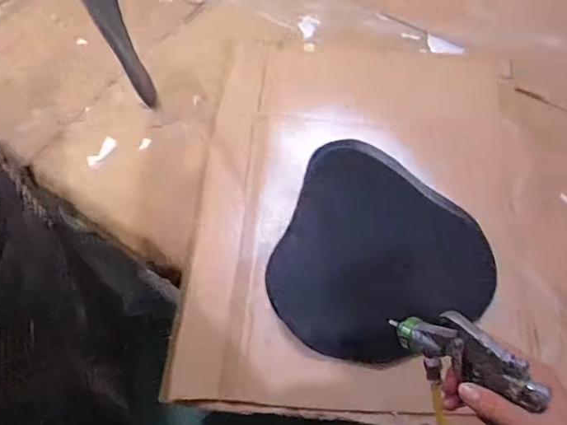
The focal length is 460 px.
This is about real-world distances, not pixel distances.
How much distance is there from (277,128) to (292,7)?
1.182 ft

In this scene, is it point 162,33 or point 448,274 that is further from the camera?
point 162,33

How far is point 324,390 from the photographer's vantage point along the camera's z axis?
0.686 meters

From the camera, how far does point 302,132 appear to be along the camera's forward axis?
0.919m

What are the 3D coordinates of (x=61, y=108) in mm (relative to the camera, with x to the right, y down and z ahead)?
(-455, -213, 932)

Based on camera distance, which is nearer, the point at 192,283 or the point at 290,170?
the point at 192,283

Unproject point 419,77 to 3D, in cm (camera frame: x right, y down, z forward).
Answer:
(29.9, -30.0, 102.5)

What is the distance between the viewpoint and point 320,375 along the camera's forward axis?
27.25 inches

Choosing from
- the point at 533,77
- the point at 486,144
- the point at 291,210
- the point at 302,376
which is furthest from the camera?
the point at 533,77

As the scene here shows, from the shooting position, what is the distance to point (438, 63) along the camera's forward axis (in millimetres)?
981

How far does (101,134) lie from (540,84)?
107.1cm

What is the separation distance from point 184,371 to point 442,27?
101.6cm

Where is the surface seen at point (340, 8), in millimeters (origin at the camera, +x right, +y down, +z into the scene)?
(136, -484, 1097)

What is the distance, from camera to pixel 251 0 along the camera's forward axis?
3.538ft

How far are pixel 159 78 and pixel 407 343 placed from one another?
76.1 cm

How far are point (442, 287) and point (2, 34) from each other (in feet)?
3.459

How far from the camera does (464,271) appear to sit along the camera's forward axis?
2.452 feet

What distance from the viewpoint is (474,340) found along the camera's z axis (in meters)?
0.389

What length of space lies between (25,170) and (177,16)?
0.479 metres

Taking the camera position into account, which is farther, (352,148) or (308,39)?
(308,39)

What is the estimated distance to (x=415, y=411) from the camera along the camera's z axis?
2.107 ft

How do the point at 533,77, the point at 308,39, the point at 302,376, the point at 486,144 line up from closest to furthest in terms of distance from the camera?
the point at 302,376 < the point at 486,144 < the point at 308,39 < the point at 533,77

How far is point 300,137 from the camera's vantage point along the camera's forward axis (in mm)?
909
